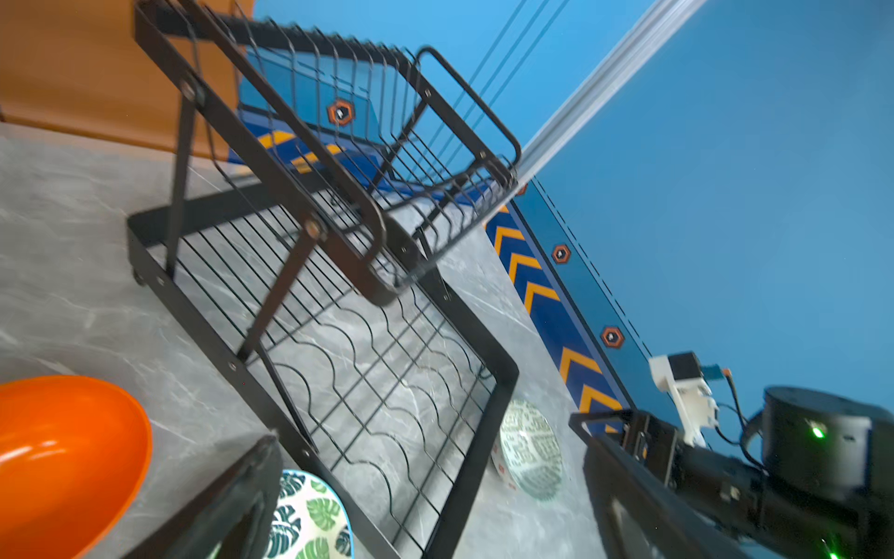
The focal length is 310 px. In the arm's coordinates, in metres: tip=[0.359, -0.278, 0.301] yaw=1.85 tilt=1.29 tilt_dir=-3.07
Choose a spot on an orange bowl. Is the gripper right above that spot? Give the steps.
Orange bowl: at (76, 432)
Where the gripper would land: (243, 539)
Offset right in the image ~ -0.136 m
Offset up in the image ~ 0.049 m
Image right, in the arm's axes = (cos(yaw), sin(yaw)) = (cos(1.85), sin(1.85)) = (-0.276, 0.961)
Image up, in the arm's axes = (-sin(yaw), cos(yaw)) = (-0.961, -0.276)
Move = offset right * image right + offset up * image up = -0.136 * (-0.276, 0.961) + 0.049 * (-0.961, -0.276) = (-0.010, -0.144) m
Goal = tip + move = (0.359, -0.278) + (-0.010, -0.144) = (0.349, -0.422) m
Length of the move = sqrt((-0.010)**2 + (-0.144)**2) = 0.144 m
Lined up (within 0.02 m)? 0.144 >= 0.02, so no
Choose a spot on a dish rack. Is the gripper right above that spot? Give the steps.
Dish rack: at (290, 264)
Where the gripper would land: (243, 539)
Offset right in the image ~ -0.055 m, ignoring height (the point only appears right of the landing spot because of the viewpoint)
Offset up in the image ~ 0.103 m
Image right, in the arm's axes = (cos(yaw), sin(yaw)) = (cos(1.85), sin(1.85)) = (-0.276, 0.961)
Image up, in the arm's axes = (-sin(yaw), cos(yaw)) = (-0.961, -0.276)
Move = offset right * image right + offset up * image up = -0.055 * (-0.276, 0.961) + 0.103 * (-0.961, -0.276) = (-0.084, -0.081) m
Goal = tip + move = (0.359, -0.278) + (-0.084, -0.081) = (0.275, -0.359) m
Length of the move = sqrt((-0.084)**2 + (-0.081)**2) = 0.117 m
Lined up (within 0.02 m)? 0.117 >= 0.02, so no
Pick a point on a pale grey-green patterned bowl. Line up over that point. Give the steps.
Pale grey-green patterned bowl: at (526, 453)
Where the gripper would land: (243, 539)
Offset right in the image ~ 0.349 m
Offset up in the image ~ 0.111 m
Image right, in the arm's axes = (cos(yaw), sin(yaw)) = (cos(1.85), sin(1.85)) = (-0.276, 0.961)
Image up, in the arm's axes = (-sin(yaw), cos(yaw)) = (-0.961, -0.276)
Move = offset right * image right + offset up * image up = 0.349 * (-0.276, 0.961) + 0.111 * (-0.961, -0.276) = (-0.203, 0.305) m
Goal = tip + move = (0.359, -0.278) + (-0.203, 0.305) = (0.156, 0.027) m
Length of the move = sqrt((-0.203)**2 + 0.305**2) = 0.366 m
Lined up already (within 0.02 m)? 0.366 >= 0.02, so no
